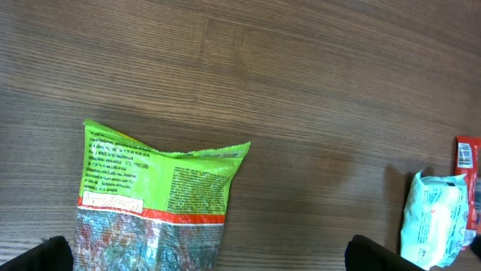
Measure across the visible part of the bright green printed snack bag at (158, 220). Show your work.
Physical span ≈ 12.6 cm
Endpoints: (78, 212), (222, 228)
Span in the image = √((222 − 78)² + (228 − 212)²) = 145 px
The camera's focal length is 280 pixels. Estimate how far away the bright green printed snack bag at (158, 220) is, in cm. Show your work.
Distance from the camera = focal length × physical span / span in the image = 280 × 12.6 / 145 = 24.3 cm
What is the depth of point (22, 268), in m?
0.071
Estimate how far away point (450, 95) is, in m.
0.355
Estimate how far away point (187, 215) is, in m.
0.238
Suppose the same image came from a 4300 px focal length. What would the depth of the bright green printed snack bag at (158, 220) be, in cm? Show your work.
Distance from the camera = focal length × physical span / span in the image = 4300 × 12.6 / 145 = 373.7 cm
